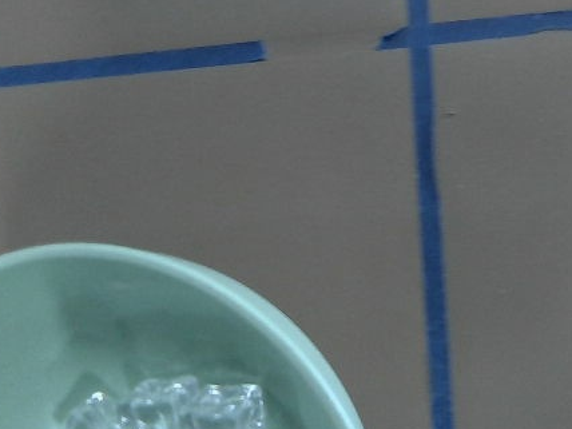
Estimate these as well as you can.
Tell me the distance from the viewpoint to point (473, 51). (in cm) approximately 27.2 cm
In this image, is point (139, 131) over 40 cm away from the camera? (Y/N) N
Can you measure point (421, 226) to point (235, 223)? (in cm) approximately 8.6 cm
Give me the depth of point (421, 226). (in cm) approximately 27.7 cm
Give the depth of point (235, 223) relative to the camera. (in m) approximately 0.290 m
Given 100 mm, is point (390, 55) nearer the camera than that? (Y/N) N
